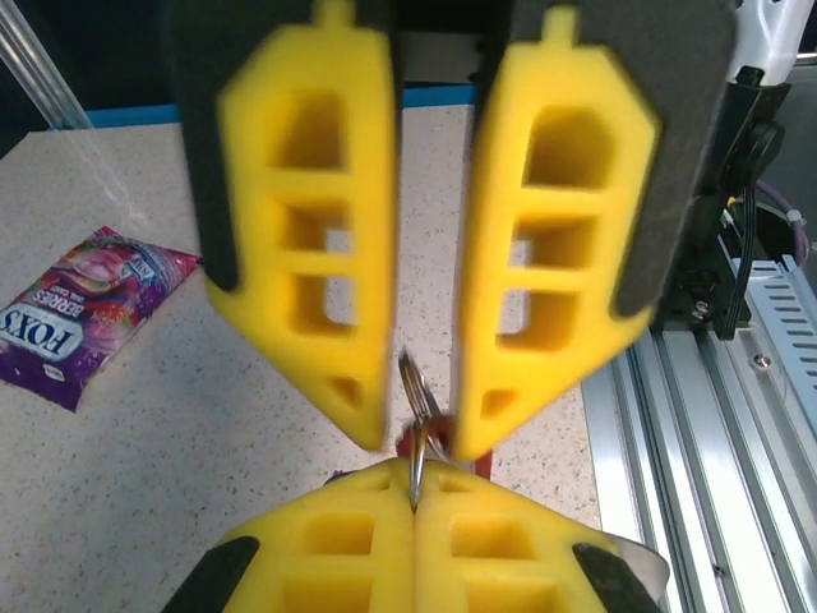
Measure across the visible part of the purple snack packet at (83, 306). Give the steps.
True size ≈ 15.2 cm
Endpoints: (16, 385), (139, 241)
Size in pixels = √((139 − 16)² + (385 − 241)²) = 189 px
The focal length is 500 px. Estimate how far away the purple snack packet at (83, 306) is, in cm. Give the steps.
Distance from the camera = focal length × true size ÷ size in pixels = 500 × 15.2 ÷ 189 = 40.2 cm
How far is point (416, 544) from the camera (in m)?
0.064
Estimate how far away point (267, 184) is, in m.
0.063
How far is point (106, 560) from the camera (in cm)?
30.3
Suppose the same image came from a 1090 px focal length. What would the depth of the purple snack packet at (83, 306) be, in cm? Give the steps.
Distance from the camera = focal length × true size ÷ size in pixels = 1090 × 15.2 ÷ 189 = 87.7 cm
